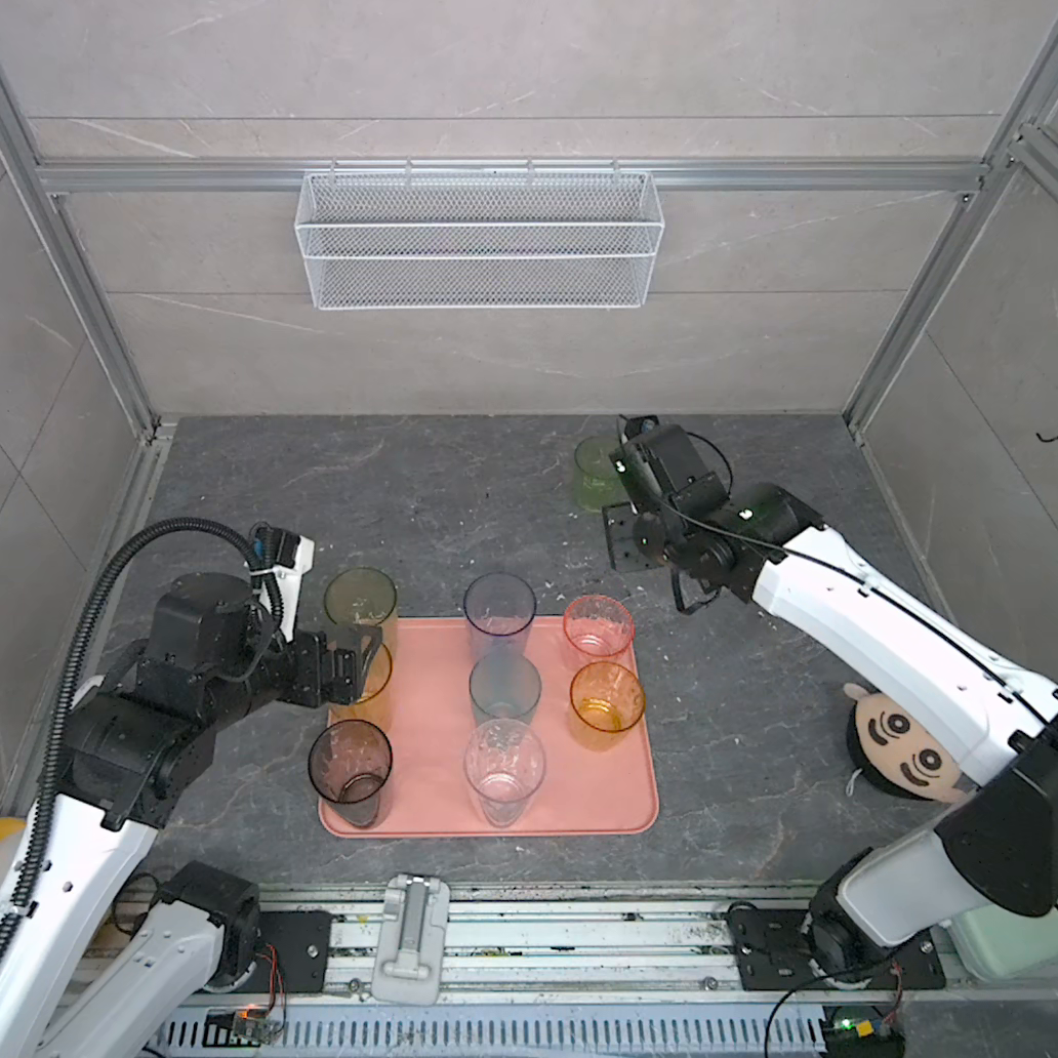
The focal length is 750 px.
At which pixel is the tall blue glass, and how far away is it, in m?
(500, 606), 0.880 m
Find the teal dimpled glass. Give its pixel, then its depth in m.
(504, 686), 0.884 m
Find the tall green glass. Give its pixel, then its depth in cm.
(368, 595), 88.3 cm
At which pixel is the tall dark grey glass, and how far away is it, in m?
(350, 772), 0.833 m
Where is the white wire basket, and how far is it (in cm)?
(440, 254), 95.7 cm
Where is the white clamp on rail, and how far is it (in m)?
(408, 969), 0.719 m
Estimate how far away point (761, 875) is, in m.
0.801
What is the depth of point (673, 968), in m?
0.741
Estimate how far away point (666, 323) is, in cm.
113.6
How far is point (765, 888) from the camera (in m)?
0.809
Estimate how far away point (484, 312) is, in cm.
110.8
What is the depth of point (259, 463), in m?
1.176
